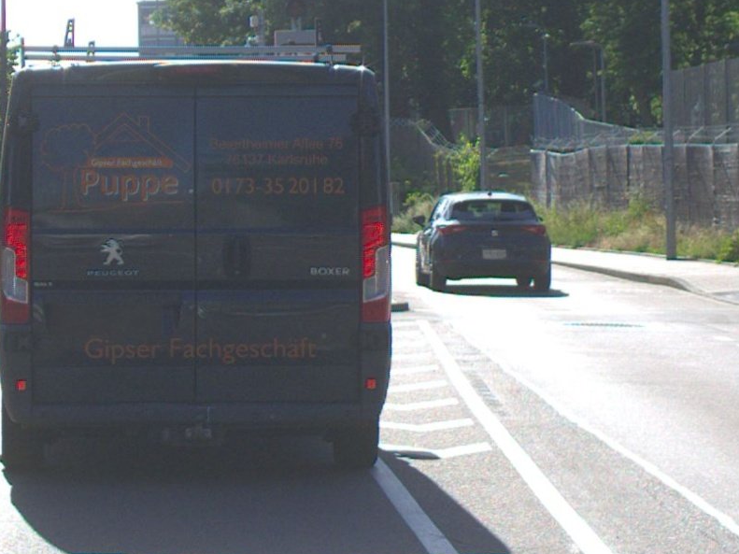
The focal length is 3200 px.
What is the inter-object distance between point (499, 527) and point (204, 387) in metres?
1.92

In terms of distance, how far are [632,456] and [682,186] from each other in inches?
2020

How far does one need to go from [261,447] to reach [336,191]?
1331mm

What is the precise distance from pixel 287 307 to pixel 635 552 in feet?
9.22

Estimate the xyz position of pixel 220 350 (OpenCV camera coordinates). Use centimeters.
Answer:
(-73, 36, 1581)

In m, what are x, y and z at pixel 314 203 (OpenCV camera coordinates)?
(-0.27, -0.36, 15.80)

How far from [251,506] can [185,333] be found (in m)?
0.93

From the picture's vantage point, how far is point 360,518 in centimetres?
1512

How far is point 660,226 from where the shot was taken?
67697mm

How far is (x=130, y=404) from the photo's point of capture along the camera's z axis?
15.8 meters

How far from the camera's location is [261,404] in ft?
52.0

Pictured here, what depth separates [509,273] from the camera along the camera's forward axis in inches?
1800

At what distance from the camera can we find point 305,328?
15.8 meters

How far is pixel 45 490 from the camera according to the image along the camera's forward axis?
16.1 metres

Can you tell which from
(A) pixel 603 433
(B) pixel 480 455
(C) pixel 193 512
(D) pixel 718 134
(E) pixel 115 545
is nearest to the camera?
(E) pixel 115 545

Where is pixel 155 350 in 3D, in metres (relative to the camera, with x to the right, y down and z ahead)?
(-1.05, 0.36, 15.78)

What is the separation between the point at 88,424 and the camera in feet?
51.3

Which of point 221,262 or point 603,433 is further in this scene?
point 603,433

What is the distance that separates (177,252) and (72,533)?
2.11 metres

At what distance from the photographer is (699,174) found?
58640mm

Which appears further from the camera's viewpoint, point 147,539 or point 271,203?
point 271,203

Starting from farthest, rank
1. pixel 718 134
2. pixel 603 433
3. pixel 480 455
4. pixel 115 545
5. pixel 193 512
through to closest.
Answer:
pixel 718 134
pixel 603 433
pixel 480 455
pixel 193 512
pixel 115 545

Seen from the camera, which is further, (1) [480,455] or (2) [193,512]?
(1) [480,455]
